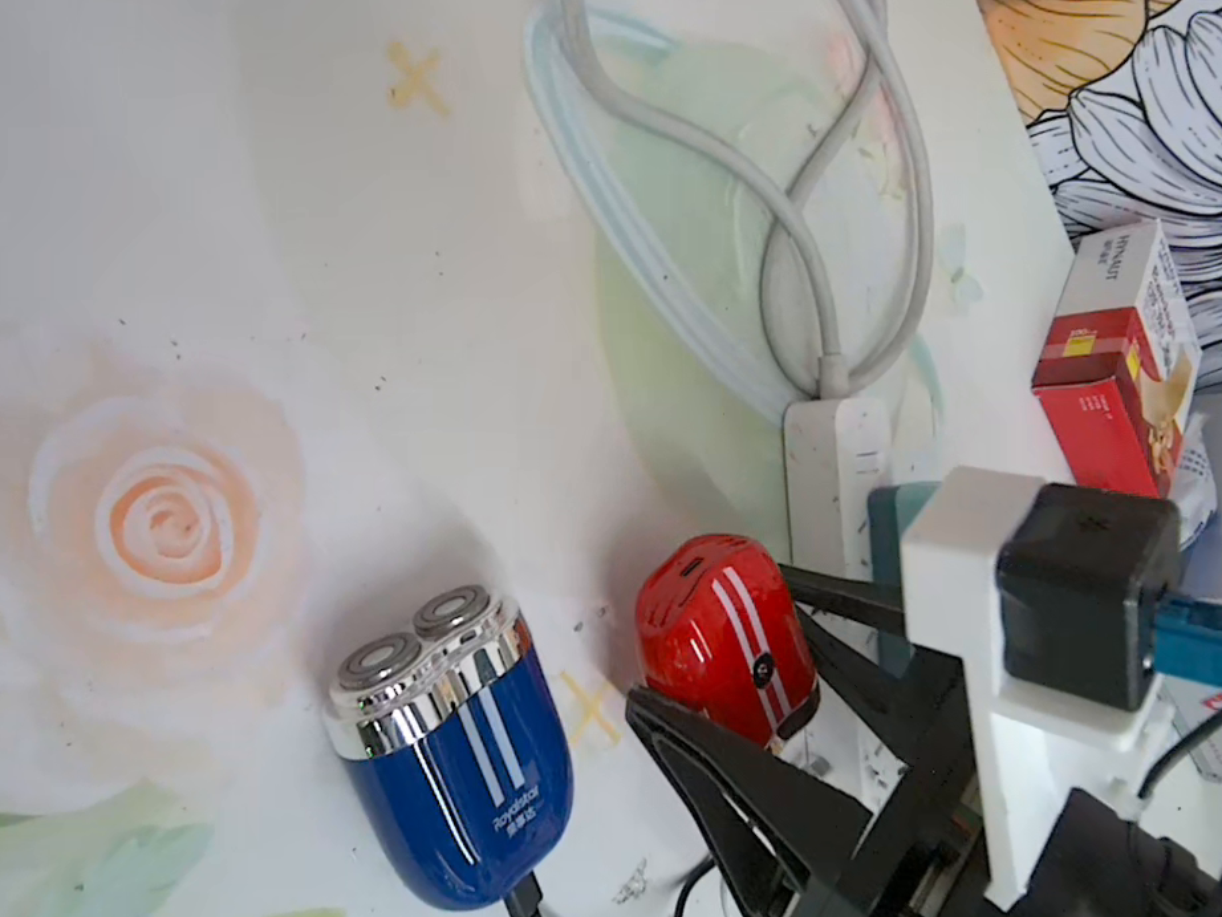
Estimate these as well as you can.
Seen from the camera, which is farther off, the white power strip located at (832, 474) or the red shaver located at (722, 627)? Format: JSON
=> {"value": "white power strip"}
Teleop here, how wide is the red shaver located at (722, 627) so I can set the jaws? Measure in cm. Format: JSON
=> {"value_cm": 6}
